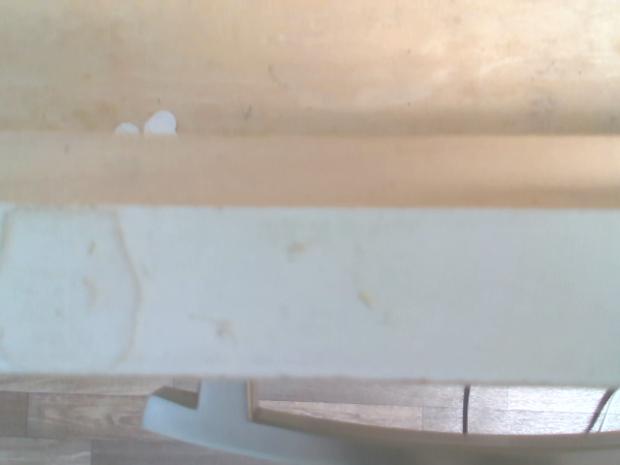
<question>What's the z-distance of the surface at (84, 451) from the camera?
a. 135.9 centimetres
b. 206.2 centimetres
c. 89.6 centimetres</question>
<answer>c</answer>
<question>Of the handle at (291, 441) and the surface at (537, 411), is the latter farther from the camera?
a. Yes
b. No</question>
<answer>a</answer>
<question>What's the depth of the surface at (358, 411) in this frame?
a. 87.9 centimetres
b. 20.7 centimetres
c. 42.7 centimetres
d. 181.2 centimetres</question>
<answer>a</answer>
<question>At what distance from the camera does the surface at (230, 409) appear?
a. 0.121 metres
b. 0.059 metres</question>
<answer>a</answer>
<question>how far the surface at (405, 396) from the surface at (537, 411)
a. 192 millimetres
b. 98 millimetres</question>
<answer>a</answer>
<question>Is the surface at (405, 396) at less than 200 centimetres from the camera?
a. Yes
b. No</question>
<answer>a</answer>
